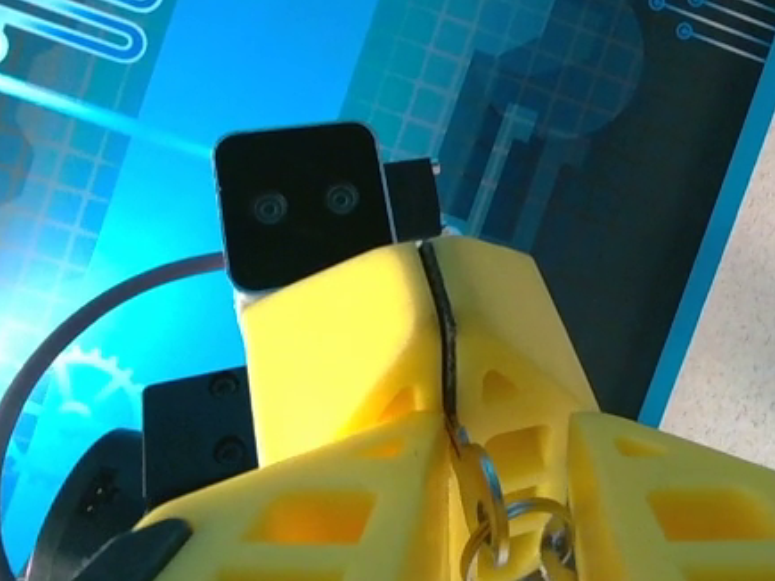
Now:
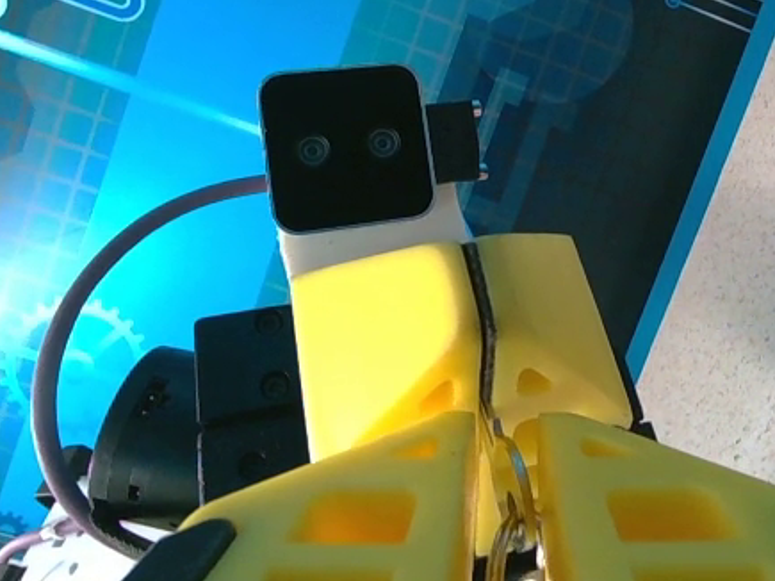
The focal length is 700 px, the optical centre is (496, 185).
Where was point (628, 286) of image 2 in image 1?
[645, 328]
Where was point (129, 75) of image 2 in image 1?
[130, 117]
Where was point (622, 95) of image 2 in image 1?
[634, 129]
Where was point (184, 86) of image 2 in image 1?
[186, 127]
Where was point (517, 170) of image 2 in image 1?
[528, 207]
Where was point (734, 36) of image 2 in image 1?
[748, 66]
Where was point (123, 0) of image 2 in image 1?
[125, 42]
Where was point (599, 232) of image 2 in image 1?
[614, 271]
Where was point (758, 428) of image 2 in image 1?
out of view
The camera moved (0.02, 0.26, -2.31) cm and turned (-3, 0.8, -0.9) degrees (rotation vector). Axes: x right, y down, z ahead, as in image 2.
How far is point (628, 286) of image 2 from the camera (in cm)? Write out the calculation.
Same point in image 1: (645, 328)
Lens distortion: small
With the camera's turn undone = (645, 328) rotated by (3, -0.8, 0.9) degrees = (632, 292)
Disparity in y = 292 − 286 = 6 px, too small to triangulate
Depth ≈ 80.3 cm
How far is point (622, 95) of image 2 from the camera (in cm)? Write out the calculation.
Same point in image 1: (634, 129)
Lens distortion: small
With the camera's turn undone = (634, 129) rotated by (3, -0.8, 0.9) degrees = (626, 94)
Disparity in x = 626 − 622 = 4 px, too small to triangulate
Depth ≈ 77.8 cm
